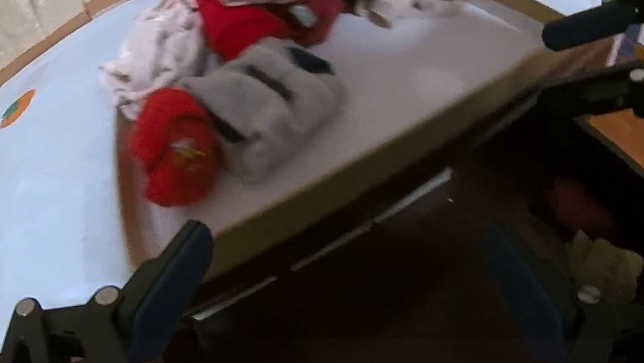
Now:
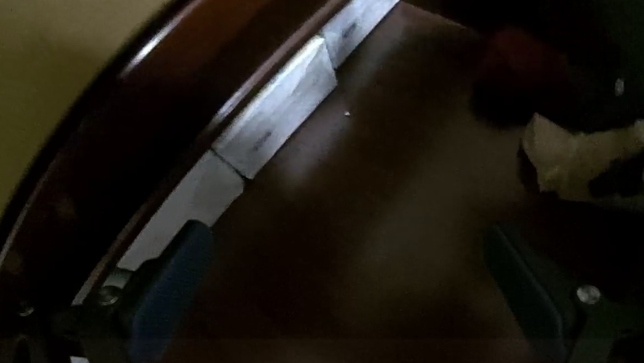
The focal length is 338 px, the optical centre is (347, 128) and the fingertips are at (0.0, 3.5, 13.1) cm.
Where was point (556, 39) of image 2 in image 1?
[603, 195]
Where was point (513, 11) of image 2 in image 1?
[580, 168]
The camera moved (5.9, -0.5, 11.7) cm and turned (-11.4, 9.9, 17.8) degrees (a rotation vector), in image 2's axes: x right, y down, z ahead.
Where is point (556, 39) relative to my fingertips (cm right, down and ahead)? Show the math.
In image 1: (603, 195)
Lens distortion: too large to triangulate
Depth ≈ 19.8 cm
Right of the camera ≈ 14.7 cm
Down from the camera ≈ -6.2 cm
Offset = (right, down, depth) - fingertips = (14.7, -6.2, 19.8) - (0.0, 3.5, 13.1) = (14.7, -9.7, 6.7) cm
Between the fingers? no
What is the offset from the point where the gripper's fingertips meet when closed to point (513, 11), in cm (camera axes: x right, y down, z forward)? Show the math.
In image 1: (580, 168)
Lens distortion: too large to triangulate
Depth ≈ 20.9 cm
Right of the camera ≈ 11.8 cm
Down from the camera ≈ -8.3 cm
Offset = (right, down, depth) - fingertips = (11.8, -8.3, 20.9) - (0.0, 3.5, 13.1) = (11.8, -11.8, 7.8) cm
Between the fingers? no
